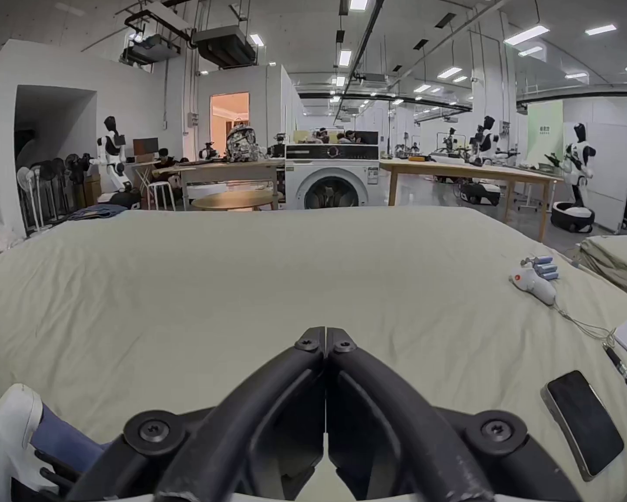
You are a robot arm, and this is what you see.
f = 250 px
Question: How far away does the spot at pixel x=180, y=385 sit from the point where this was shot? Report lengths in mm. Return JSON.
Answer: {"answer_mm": 258}

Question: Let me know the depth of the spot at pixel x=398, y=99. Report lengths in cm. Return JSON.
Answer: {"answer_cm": 673.9}

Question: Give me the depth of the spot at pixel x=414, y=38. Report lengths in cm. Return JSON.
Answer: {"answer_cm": 607.3}

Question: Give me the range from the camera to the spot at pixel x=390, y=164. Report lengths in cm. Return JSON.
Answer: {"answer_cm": 142.4}

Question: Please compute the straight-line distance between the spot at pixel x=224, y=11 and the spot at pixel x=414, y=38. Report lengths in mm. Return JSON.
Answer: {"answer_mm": 6515}

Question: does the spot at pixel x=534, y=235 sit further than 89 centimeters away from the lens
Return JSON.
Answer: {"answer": true}

